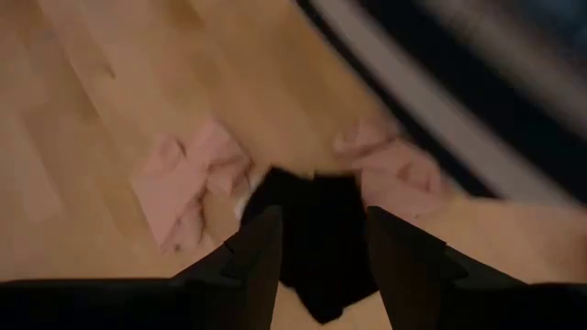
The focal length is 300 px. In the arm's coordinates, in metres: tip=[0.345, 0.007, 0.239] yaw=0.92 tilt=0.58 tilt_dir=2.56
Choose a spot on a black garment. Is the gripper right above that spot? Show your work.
Black garment: at (312, 228)
Where the gripper would land: (313, 227)
Gap right in the picture ≈ -0.002 m
Gap up in the picture ≈ -0.001 m
Picture right, in the arm's axes = (cos(yaw), sin(yaw)) = (cos(0.92), sin(0.92)) = (0.606, 0.796)
Picture up, in the arm's axes = (-sin(yaw), cos(yaw)) = (-0.796, 0.606)
Move = gap right * picture right + gap up * picture up = -0.002 * (0.606, 0.796) + (-0.001) * (-0.796, 0.606) = (0.000, -0.002) m
New position = tip + move = (0.345, 0.007) + (0.000, -0.002) = (0.345, 0.005) m
Length of the move = sqrt(0.000^2 + (-0.002)^2) = 0.002 m
Lined up (within 0.02 m)? 0.002 < 0.02, so yes
